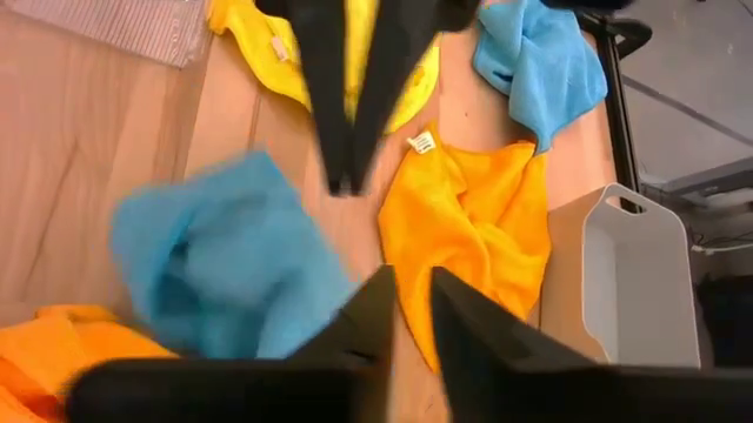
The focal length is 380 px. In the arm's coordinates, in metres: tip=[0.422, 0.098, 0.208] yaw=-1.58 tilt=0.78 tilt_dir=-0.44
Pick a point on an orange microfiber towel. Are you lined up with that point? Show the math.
Orange microfiber towel: pixel (430, 228)
Where the gripper would land, going straight down: (303, 314)
Gap right in the image ≈ 0.114 m
Gap up in the image ≈ 0.080 m
Image right, in the arm's axes = (cos(yaw), sin(yaw)) = (cos(-1.58), sin(-1.58)) = (-0.009, -1.000)
Image up, in the arm's axes = (-sin(yaw), cos(yaw)) = (1.000, -0.009)
Move = gap right * image right + gap up * image up = 0.114 * (-0.009, -1.000) + 0.080 * (1.000, -0.009) = (0.079, -0.115) m
New position = tip + move = (0.422, 0.098) + (0.079, -0.115) = (0.501, -0.017) m
Distance to move = sqrt(0.079^2 + (-0.115)^2) = 0.140 m
Lined up (within 0.02 m)? 0.140 >= 0.02, so no
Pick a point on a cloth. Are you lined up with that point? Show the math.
Cloth: pixel (74, 336)
Where the gripper would land, going straight down: (303, 314)
Gap right in the image ≈ -0.117 m
Gap up in the image ≈ -0.015 m
Image right, in the arm's axes = (cos(yaw), sin(yaw)) = (cos(-1.58), sin(-1.58)) = (-0.009, -1.000)
Image up, in the arm's axes = (-sin(yaw), cos(yaw)) = (1.000, -0.009)
Move = gap right * image right + gap up * image up = -0.117 * (-0.009, -1.000) + (-0.015) * (1.000, -0.009) = (-0.014, 0.117) m
New position = tip + move = (0.422, 0.098) + (-0.014, 0.117) = (0.408, 0.215) m
Distance to move = sqrt((-0.014)^2 + 0.117^2) = 0.118 m
Lined up (within 0.02 m)? 0.118 >= 0.02, so no
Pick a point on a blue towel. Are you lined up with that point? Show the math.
Blue towel: pixel (534, 58)
Where the gripper would land, going straight down: (303, 314)
Gap right in the image ≈ 0.254 m
Gap up in the image ≈ 0.300 m
Image right, in the arm's axes = (cos(yaw), sin(yaw)) = (cos(-1.58), sin(-1.58)) = (-0.009, -1.000)
Image up, in the arm's axes = (-sin(yaw), cos(yaw)) = (1.000, -0.009)
Move = gap right * image right + gap up * image up = 0.254 * (-0.009, -1.000) + 0.300 * (1.000, -0.009) = (0.298, -0.257) m
New position = tip + move = (0.422, 0.098) + (0.298, -0.257) = (0.720, -0.159) m
Distance to move = sqrt(0.298^2 + (-0.257)^2) = 0.394 m
Lined up (within 0.02 m)? 0.394 >= 0.02, so no
